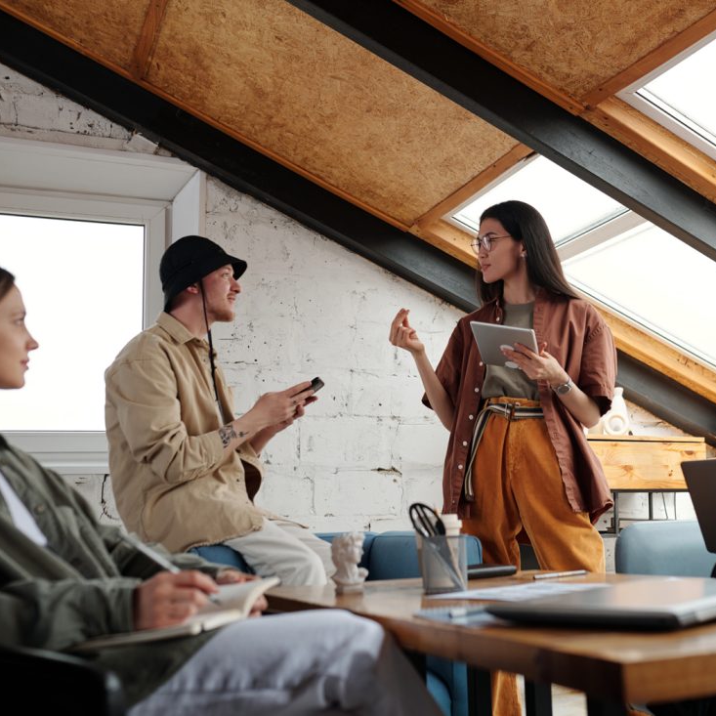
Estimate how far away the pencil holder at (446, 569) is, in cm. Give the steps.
Edge pixels: (443, 535), (443, 593)
Physical size across the line of sight: about 9.2 cm
Size in pixels = 593 - 535 = 58 px
Focal length: about 940 px
Depth = focal length * physical size / size in pixels = 940 * 9.2 / 58 = 149.1 cm
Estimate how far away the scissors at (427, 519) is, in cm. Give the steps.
Edge pixels: (410, 521), (442, 521)
Physical size across the line of sight: about 5.3 cm
Size in pixels = 442 - 410 = 32 px
Depth = focal length * physical size / size in pixels = 940 * 5.3 / 32 = 155.7 cm
